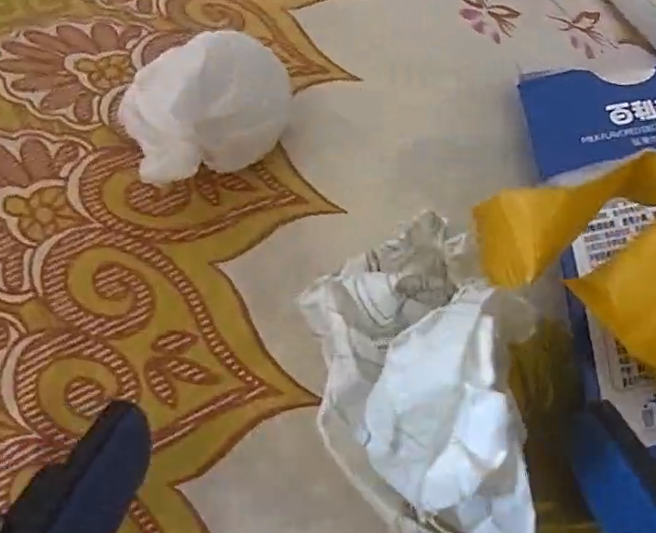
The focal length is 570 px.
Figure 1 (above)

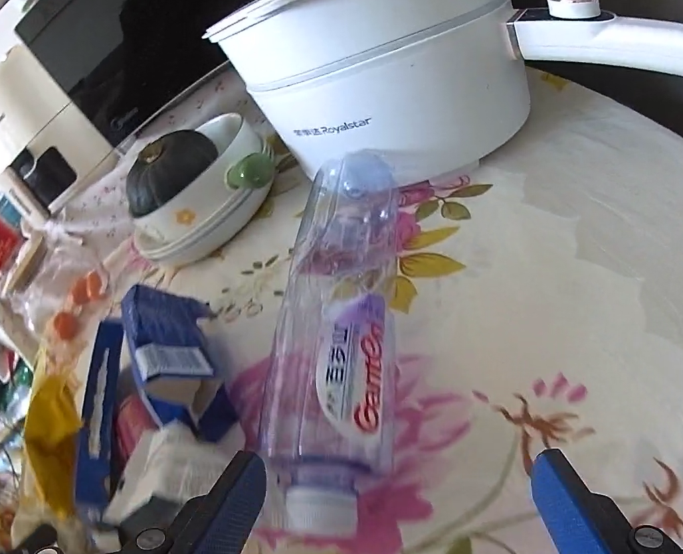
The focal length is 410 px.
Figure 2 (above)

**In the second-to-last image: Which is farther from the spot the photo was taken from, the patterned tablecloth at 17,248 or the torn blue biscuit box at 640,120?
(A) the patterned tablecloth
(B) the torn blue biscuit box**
(B)

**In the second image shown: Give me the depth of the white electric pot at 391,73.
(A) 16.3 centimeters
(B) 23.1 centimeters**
(B)

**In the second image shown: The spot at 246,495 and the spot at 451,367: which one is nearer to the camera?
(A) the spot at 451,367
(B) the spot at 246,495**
(B)

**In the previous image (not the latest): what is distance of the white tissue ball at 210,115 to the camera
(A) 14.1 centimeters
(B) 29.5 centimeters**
(A)

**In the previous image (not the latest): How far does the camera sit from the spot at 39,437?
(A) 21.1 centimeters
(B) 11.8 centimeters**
(B)

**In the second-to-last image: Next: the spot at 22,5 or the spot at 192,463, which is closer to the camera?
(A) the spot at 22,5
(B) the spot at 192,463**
(B)

